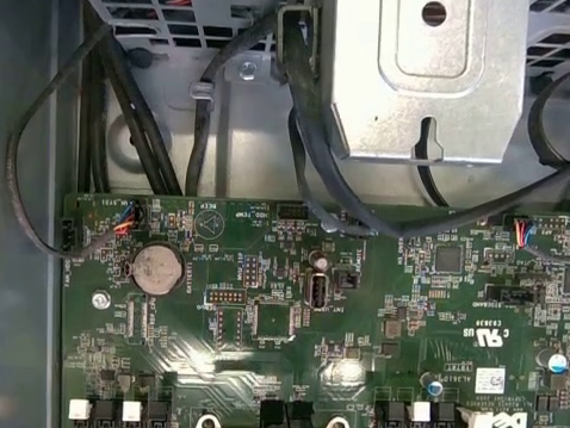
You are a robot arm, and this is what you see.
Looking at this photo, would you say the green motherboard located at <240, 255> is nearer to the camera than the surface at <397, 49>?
No
